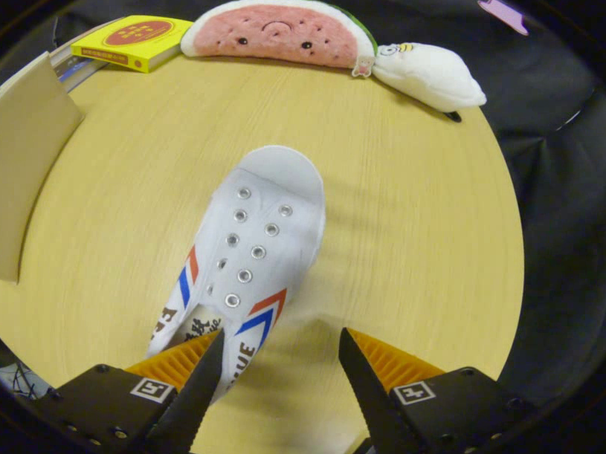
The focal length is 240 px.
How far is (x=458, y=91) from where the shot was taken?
0.23m

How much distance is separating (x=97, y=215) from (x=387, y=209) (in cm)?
26.5

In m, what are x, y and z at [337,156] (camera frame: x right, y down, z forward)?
(0.033, -0.078, 0.219)

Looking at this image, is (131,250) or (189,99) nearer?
(131,250)

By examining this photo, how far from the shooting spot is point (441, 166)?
24.7 cm

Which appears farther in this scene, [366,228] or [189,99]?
[189,99]

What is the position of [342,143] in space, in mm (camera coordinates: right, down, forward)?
(40, -97, 228)

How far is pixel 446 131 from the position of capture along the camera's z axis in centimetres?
28.5

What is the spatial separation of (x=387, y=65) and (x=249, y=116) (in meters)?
0.22

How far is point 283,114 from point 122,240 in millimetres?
213

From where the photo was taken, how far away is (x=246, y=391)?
0.414 feet

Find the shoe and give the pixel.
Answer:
[251,255]

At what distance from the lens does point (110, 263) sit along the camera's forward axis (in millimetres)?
143

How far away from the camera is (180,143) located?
0.653 feet

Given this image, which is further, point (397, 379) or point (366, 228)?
point (366, 228)

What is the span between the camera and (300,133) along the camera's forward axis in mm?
225

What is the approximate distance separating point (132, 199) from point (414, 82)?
14.89 inches

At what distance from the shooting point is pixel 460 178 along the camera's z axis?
24.6 cm
